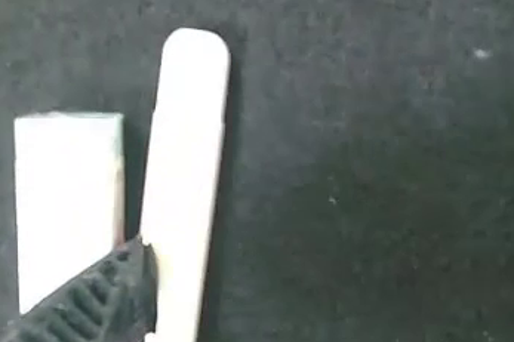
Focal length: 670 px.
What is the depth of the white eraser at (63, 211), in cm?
11.9
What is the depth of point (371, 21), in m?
0.119
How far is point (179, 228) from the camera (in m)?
0.127
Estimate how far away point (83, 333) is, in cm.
10.3
